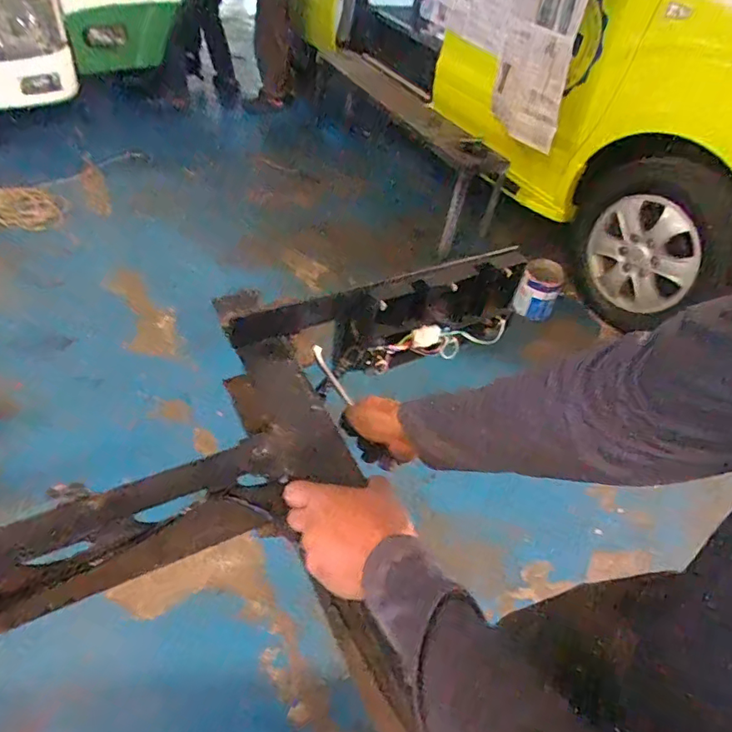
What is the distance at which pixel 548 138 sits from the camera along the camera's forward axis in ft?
7.287

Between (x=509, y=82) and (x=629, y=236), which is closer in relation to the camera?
(x=629, y=236)

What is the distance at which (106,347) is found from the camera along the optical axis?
190.4 cm

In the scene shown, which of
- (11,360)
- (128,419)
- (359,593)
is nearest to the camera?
(359,593)

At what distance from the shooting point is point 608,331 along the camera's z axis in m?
2.058

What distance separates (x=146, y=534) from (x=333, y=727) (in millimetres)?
808

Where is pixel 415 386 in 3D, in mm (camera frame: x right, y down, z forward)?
(83, 35, 860)

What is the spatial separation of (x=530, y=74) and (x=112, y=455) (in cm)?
212.7

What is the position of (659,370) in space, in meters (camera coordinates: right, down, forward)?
(0.154, 0.002, 0.268)

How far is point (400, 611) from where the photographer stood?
0.372 metres

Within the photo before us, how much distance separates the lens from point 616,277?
2.085 meters

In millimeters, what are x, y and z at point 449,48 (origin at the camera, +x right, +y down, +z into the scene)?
(367, -1396, 2252)

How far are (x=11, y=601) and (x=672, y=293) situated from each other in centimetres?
218.6

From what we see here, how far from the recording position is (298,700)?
1138mm

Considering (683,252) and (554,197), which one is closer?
(683,252)

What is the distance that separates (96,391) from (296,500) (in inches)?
57.73

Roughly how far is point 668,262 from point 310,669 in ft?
6.022

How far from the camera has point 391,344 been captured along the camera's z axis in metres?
0.752

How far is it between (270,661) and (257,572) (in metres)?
0.247

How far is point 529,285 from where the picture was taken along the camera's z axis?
6.829 feet

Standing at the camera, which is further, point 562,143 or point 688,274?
point 562,143

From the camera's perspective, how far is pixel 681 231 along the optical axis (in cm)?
186.9

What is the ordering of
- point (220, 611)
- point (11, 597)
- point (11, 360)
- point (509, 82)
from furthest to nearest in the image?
point (509, 82) → point (11, 360) → point (220, 611) → point (11, 597)
